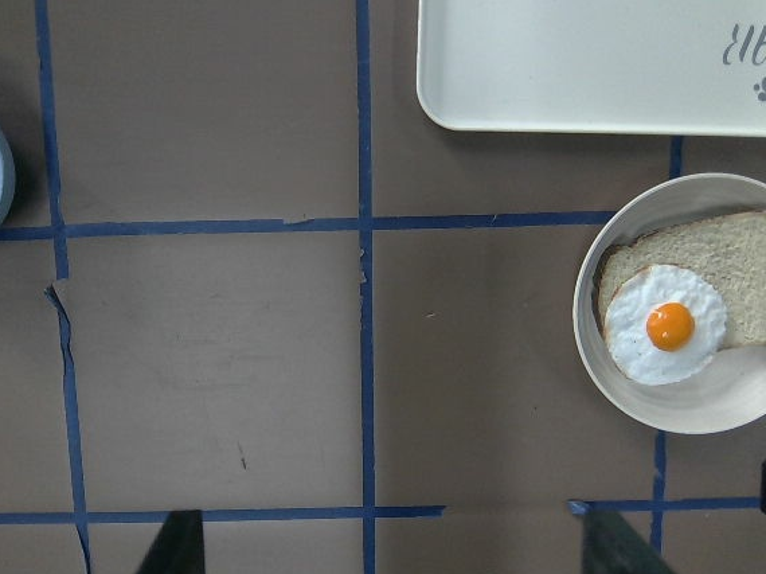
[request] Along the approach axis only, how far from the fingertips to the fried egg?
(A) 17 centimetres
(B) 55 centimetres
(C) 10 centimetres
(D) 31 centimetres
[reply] D
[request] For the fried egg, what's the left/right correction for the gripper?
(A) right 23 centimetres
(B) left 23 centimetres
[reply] A
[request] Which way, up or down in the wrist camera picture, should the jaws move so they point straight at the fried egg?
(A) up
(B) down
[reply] A
